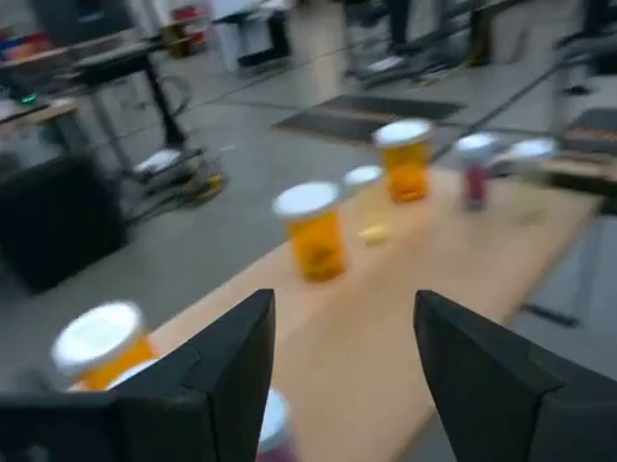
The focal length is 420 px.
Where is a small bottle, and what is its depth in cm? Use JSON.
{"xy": [365, 185], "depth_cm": 32.3}
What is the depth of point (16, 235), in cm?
213.4
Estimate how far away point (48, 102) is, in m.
2.54
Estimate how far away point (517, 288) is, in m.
0.28
